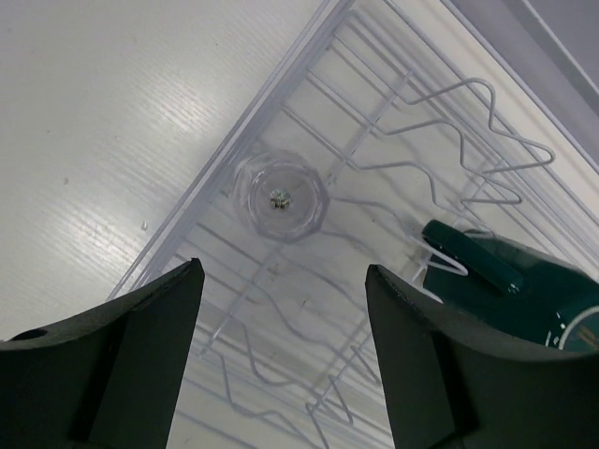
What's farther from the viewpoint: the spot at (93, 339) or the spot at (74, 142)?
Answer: The spot at (74, 142).
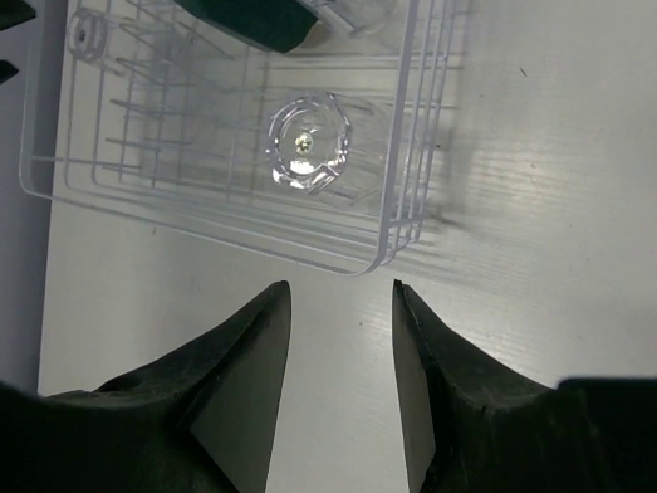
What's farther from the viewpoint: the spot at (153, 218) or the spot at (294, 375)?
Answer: The spot at (153, 218).
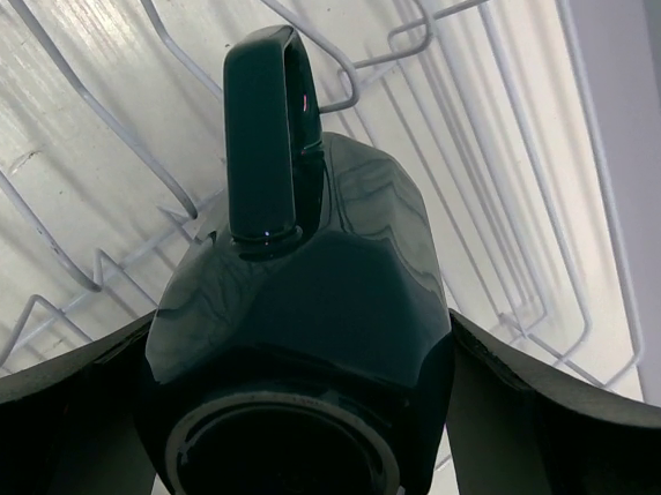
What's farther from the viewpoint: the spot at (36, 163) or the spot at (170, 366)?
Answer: The spot at (36, 163).
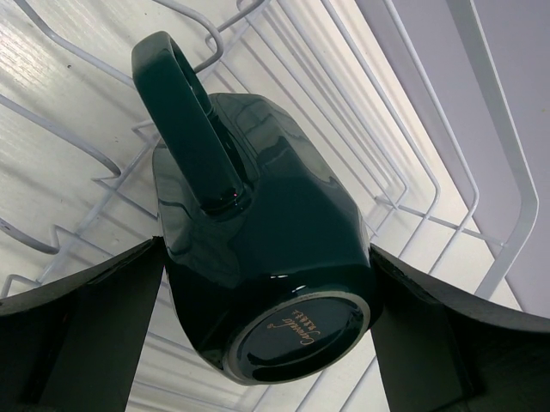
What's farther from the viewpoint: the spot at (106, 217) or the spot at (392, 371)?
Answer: The spot at (106, 217).
